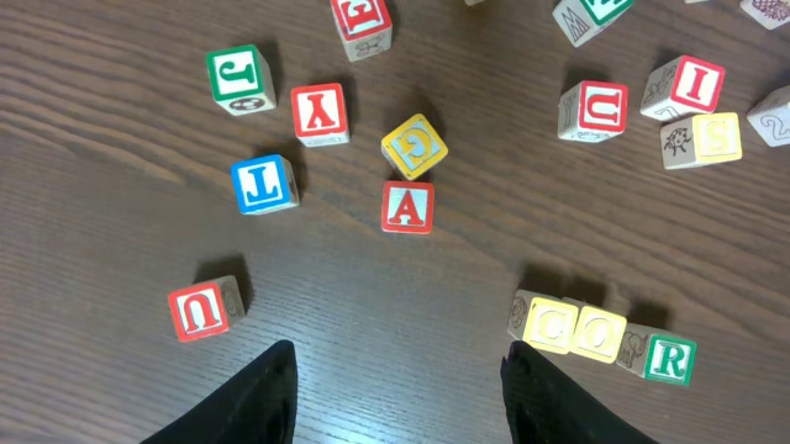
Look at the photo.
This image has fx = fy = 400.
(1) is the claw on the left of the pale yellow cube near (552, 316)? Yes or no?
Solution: yes
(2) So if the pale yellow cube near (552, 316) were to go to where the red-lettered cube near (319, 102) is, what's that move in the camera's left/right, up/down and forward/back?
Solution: 140mm to the left, 127mm up and 6mm back
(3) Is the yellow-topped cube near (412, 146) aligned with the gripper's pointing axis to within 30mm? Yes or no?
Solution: yes
